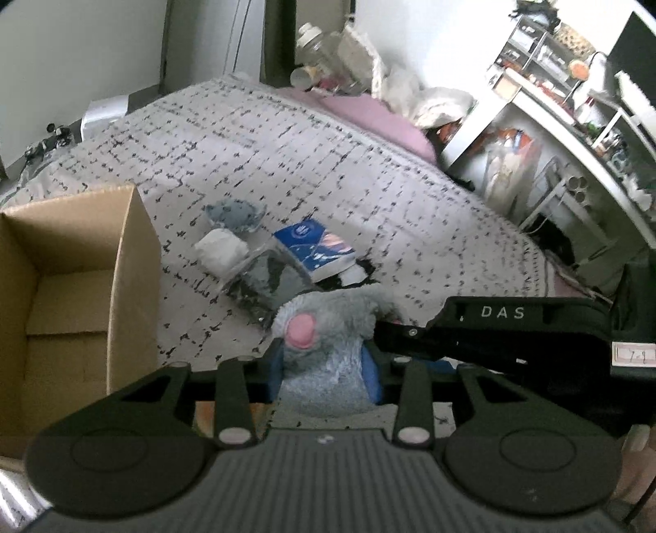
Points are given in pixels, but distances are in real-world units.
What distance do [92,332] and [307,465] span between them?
0.247 m

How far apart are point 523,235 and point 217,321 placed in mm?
528

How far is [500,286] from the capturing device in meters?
0.373

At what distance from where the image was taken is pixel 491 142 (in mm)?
717

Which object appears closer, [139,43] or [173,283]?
[173,283]

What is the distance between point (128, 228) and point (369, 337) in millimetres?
165

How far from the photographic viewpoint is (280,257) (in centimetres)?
28.6

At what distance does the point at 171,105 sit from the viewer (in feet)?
1.330

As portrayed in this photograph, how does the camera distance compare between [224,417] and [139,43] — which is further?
[139,43]

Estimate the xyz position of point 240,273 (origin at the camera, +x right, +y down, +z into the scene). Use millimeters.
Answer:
(-74, 0, 263)

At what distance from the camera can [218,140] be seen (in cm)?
38.8

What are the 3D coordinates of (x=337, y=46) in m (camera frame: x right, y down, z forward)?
(0.031, -0.546, 0.584)

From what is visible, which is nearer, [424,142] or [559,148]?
[424,142]

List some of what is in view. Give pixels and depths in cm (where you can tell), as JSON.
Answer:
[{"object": "patterned bedspread", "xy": [329, 155], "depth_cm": 43.0}, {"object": "grey cloth", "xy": [235, 211], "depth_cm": 30.1}, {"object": "blue tissue pack", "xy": [316, 249], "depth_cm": 28.6}, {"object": "grey plush mouse", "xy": [329, 347], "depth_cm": 14.0}, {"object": "open cardboard box", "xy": [60, 287]}]

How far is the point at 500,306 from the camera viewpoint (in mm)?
112

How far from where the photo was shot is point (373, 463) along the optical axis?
0.168 feet

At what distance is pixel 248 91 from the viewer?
486 mm

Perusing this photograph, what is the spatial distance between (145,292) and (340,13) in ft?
3.203
